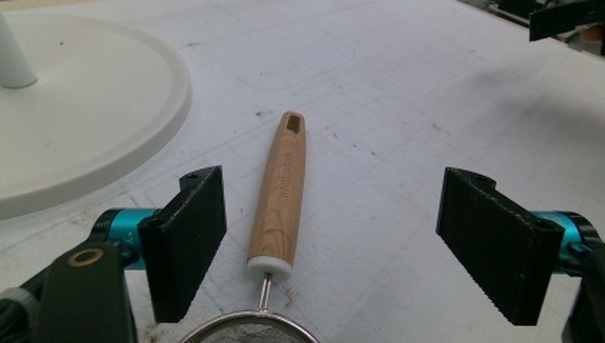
- Quick check: width of the handle near (x=271, y=250), in cm? Leave out the unit.
= 2.2
- depth from camera for the handle near (x=271, y=250)
(in cm) Leave out the unit.
= 13.7
